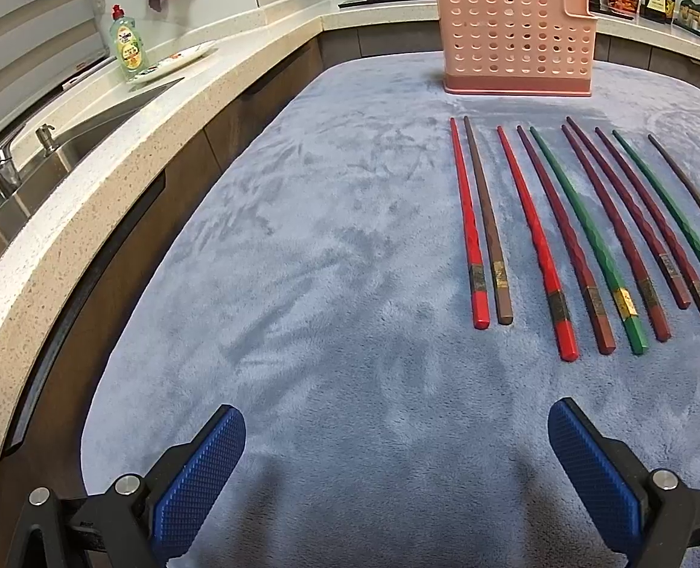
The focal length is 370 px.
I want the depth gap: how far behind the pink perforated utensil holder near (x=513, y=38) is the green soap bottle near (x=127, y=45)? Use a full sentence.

Along the optical axis, the green soap bottle near (x=127, y=45) is offset behind the pink perforated utensil holder near (x=513, y=38) by 35.6 centimetres.

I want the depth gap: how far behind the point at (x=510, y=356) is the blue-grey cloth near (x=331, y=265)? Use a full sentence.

Along the optical axis, the blue-grey cloth near (x=331, y=265) is offset behind the point at (x=510, y=356) by 6.5 centimetres.

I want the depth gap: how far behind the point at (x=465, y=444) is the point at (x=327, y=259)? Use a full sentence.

Along the optical axis, the point at (x=327, y=259) is offset behind the point at (x=465, y=444) by 9.1 centimetres.

